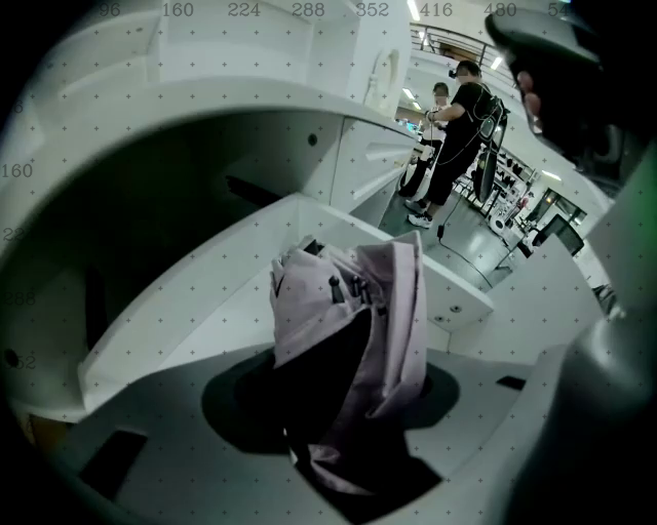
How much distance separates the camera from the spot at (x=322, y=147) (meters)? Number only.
0.168
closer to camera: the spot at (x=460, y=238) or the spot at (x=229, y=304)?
spot at (x=229, y=304)
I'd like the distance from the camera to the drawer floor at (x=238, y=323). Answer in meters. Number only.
0.167
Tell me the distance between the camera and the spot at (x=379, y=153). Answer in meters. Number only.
0.258
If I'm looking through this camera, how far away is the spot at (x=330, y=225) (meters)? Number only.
0.206
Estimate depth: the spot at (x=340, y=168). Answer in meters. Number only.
0.188
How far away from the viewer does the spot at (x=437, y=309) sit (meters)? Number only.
0.186
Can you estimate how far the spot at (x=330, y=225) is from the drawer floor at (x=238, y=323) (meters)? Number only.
0.172
